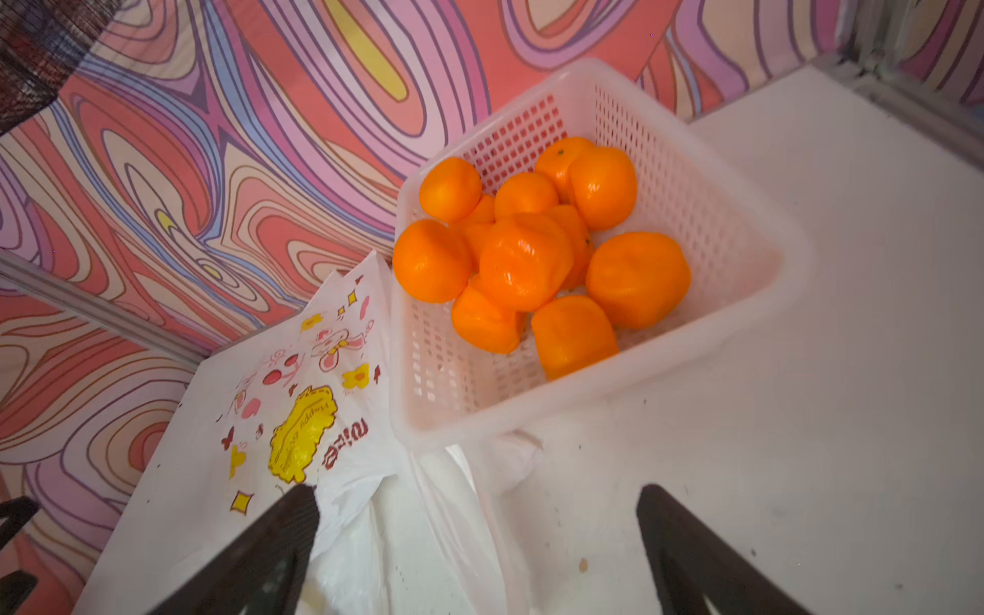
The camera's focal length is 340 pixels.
(1) Find the true width of the oranges at pixel [528, 257]. Answer in centimetres.
Solution: 7.2 cm
(2) From the camera, how far is the thing at pixel [299, 404] in centimetres?
Solution: 40.6 cm
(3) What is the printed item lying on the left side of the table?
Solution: A white plastic bag
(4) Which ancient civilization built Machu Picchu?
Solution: Machu Picchu was built by the Inca.
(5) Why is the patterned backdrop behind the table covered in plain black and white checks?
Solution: It isn't checked; it has colourful swirling shapes in pink, red, purple and yellow.
(6) Give me the range from the camera to the white perforated basket at pixel [453, 384]. Answer in centimetres.
Solution: 30.3 cm
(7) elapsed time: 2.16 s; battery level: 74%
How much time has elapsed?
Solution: The elapsed time is 2.16 s.
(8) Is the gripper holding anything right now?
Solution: No, the gripper's jaws are open and nothing is between them.
